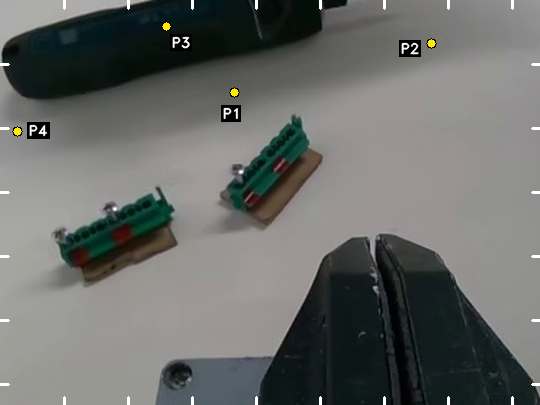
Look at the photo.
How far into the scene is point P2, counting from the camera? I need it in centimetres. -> 30.9
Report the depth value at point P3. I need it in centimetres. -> 30.7
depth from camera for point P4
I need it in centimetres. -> 32.1
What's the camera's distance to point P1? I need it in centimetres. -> 30.7
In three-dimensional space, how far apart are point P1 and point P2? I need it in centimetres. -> 11.1
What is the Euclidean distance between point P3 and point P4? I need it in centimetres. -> 9.9
